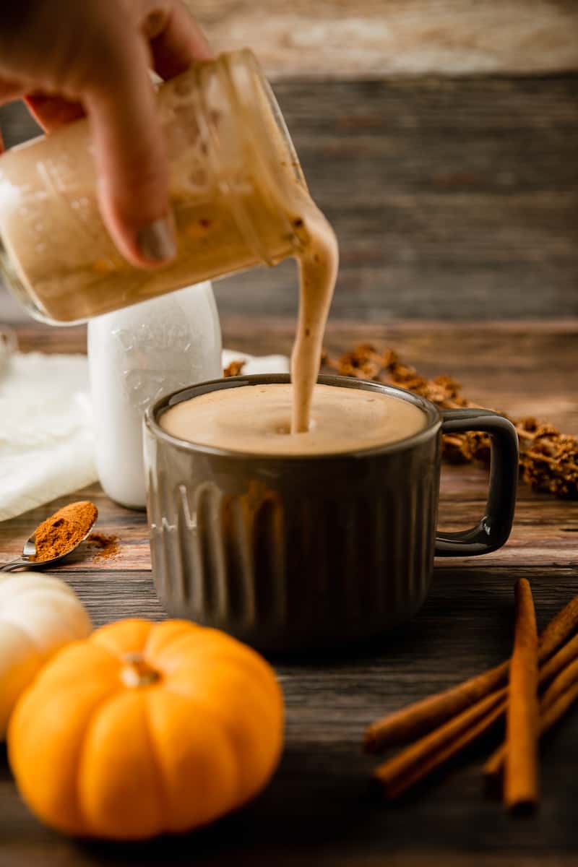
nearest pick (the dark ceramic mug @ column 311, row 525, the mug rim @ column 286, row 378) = The dark ceramic mug
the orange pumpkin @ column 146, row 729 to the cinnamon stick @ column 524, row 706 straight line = 12 cm
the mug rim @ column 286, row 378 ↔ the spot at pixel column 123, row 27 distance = 17 cm
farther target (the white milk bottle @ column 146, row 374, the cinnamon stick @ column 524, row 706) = The white milk bottle
